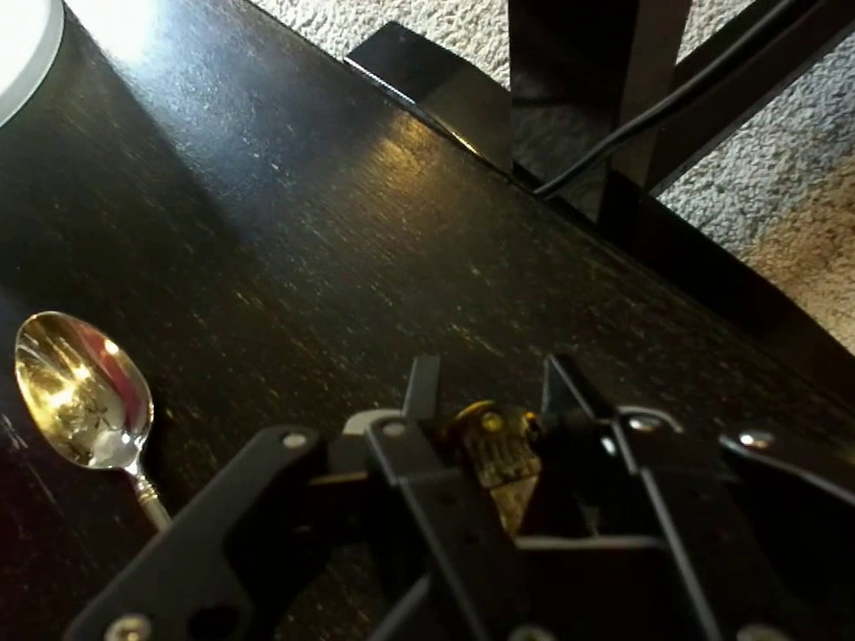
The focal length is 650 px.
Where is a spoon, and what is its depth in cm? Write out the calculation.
Pixel: (84, 388)
Edges: (29, 318), (158, 495)
Size in pixels = sqrt((158 - 29)^2 + (495 - 318)^2) = 219 px
True size ≈ 8.4 cm
Depth = focal length * true size / size in pixels = 650 * 8.4 / 219 = 24.9 cm
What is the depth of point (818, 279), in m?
0.631
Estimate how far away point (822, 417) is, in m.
0.205
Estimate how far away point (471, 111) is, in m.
0.624
